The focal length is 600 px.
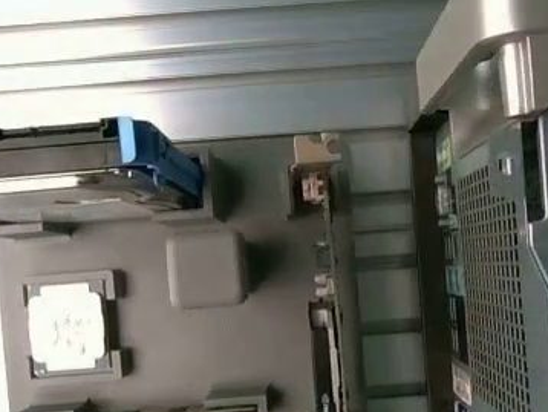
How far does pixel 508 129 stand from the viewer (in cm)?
22.4

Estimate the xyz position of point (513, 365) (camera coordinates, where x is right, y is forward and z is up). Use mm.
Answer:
(98, 236, -65)

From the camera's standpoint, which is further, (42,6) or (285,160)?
(42,6)

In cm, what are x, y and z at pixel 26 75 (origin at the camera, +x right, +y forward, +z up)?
(-15.2, 39.2, 7.9)

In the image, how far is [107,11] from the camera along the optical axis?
1.287 ft

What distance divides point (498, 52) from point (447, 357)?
19.2 centimetres

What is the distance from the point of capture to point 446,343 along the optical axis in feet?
1.13

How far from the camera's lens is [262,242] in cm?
36.5

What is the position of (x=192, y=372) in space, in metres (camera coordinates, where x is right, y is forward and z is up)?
(-0.049, 0.359, -0.101)

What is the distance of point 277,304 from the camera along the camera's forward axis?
1.181 ft

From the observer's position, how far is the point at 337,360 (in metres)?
0.28

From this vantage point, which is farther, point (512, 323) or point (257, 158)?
point (257, 158)

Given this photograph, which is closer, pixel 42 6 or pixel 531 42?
pixel 531 42

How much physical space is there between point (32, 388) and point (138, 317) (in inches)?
3.03

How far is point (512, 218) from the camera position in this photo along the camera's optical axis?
0.752 feet

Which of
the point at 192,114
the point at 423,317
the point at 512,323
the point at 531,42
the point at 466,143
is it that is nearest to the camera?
the point at 531,42

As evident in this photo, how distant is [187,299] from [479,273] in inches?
5.54

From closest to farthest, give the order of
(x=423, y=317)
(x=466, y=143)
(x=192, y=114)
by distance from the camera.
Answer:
(x=466, y=143) < (x=423, y=317) < (x=192, y=114)

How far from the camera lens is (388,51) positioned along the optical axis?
14.95 inches

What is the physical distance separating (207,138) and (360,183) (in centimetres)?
9.8

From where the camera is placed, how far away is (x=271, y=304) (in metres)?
0.36

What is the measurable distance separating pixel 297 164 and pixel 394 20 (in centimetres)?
17.5

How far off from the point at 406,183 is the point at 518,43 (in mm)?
165
